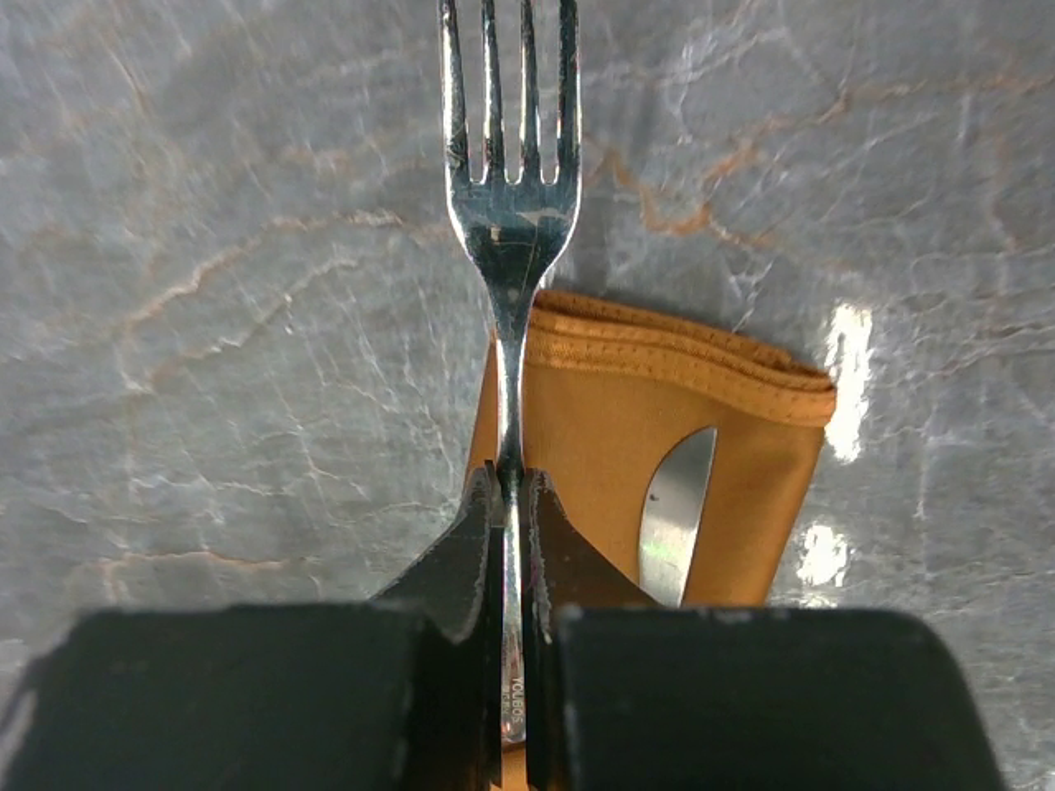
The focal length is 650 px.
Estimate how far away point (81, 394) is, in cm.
22.1
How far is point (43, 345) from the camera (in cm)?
22.0
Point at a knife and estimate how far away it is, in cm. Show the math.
Pixel: (676, 498)
Opposite edges: (643, 506), (699, 518)
Apparent span = sqrt((699 - 643)^2 + (518 - 506)^2) = 57 px
Real span: about 1.4 cm
Distance = focal length * real span / apparent span = 650 * 1.4 / 57 = 16.0 cm
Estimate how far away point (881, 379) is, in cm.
15.7
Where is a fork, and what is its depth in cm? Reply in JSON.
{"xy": [515, 226], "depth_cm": 12.5}
